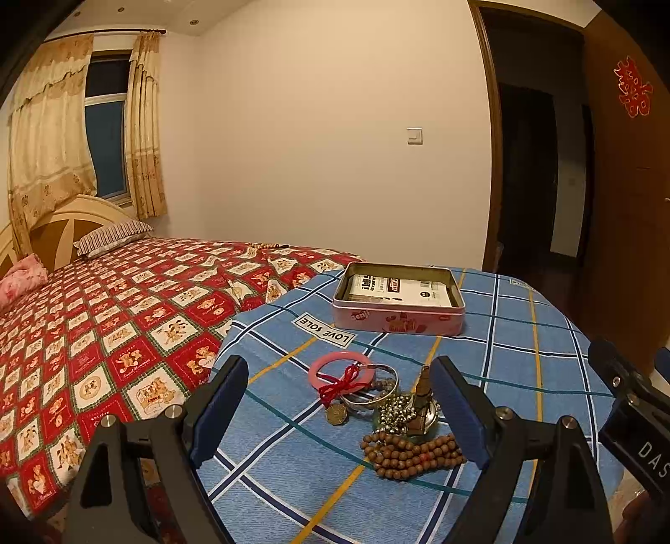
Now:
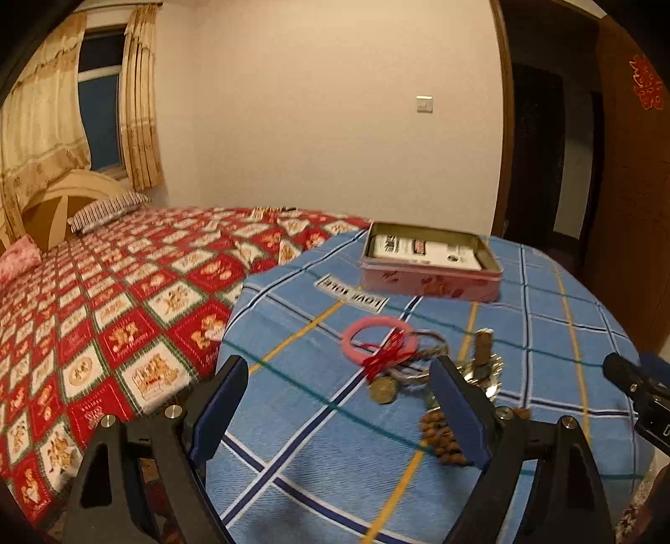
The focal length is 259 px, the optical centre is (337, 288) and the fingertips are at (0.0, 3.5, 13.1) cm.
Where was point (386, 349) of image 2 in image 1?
[340, 380]
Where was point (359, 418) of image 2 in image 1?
[313, 435]
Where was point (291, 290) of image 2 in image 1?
[272, 327]
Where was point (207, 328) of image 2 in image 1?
[201, 358]
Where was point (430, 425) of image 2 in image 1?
[370, 444]
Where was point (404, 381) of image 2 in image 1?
[354, 406]
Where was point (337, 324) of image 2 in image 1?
[308, 357]
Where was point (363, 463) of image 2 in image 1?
[311, 470]
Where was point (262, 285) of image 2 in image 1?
[248, 322]
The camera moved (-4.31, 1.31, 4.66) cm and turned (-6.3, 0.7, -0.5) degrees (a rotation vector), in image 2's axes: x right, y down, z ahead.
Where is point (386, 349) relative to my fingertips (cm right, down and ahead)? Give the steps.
Match in image 1: (340, 380)
Lens distortion: small
With the camera's turn undone = (340, 380) rotated by (6.3, -0.7, 0.5) degrees = (336, 349)
Disparity in x = 336 - 386 = -50 px
Pixels from centre = 336 - 337 = -1 px
Depth = (focal length × move right - pixels from centre × move ahead) / disparity = (259 × (-4.31) - (-1) × 4.66) / (-50) = (-1116.29 - (-4.66)) / (-50) = -1111.63 / (-50) = 22.2 cm
Right of the camera ≈ 4.3 cm
Down from the camera ≈ 5.5 cm
Offset = (right, down, depth) - fingertips = (4.3, 5.5, 22.2) - (0.0, 3.5, 13.1) = (4.3, 2.0, 9.1) cm
Between the fingers? no
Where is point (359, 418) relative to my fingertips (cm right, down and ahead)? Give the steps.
Match in image 1: (313, 435)
Lens distortion: too large to triangulate
Estimated depth ≈ 18.2 cm
Right of the camera ≈ 1.7 cm
Down from the camera ≈ 10.1 cm
Offset = (right, down, depth) - fingertips = (1.7, 10.1, 18.2) - (0.0, 3.5, 13.1) = (1.7, 6.6, 5.1) cm
Between the fingers? no
